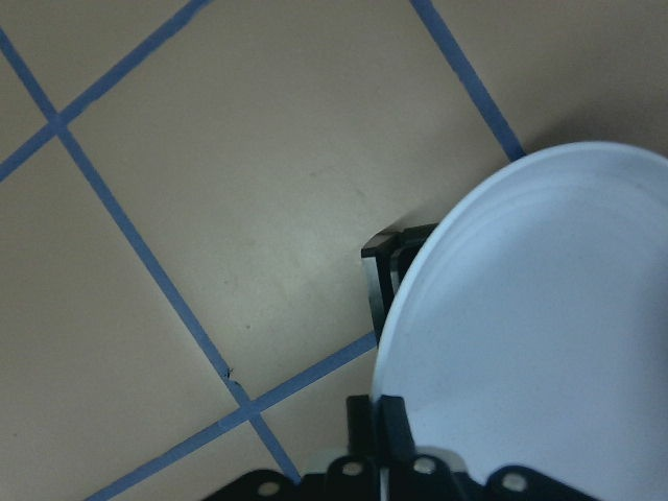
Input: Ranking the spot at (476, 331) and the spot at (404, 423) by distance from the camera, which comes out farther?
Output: The spot at (476, 331).
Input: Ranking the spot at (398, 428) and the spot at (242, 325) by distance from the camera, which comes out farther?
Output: The spot at (242, 325).
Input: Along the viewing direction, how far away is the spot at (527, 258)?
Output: 19.6 centimetres.
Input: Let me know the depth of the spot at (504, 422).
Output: 20.4 centimetres.
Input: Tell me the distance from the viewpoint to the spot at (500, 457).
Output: 20.2 centimetres.
